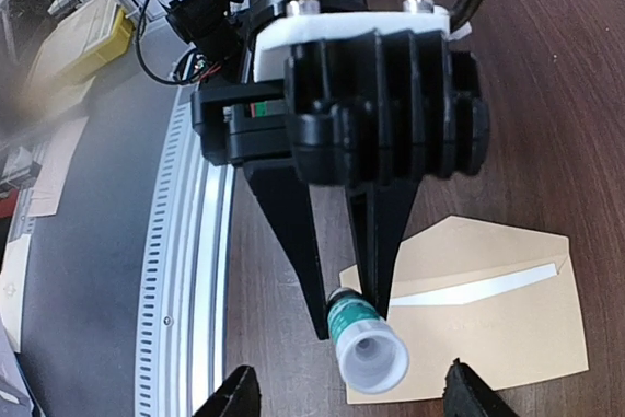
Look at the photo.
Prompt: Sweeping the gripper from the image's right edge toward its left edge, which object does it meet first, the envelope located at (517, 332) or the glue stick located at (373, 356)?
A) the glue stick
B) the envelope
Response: B

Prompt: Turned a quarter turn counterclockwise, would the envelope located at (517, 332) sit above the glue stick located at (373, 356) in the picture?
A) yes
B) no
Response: A

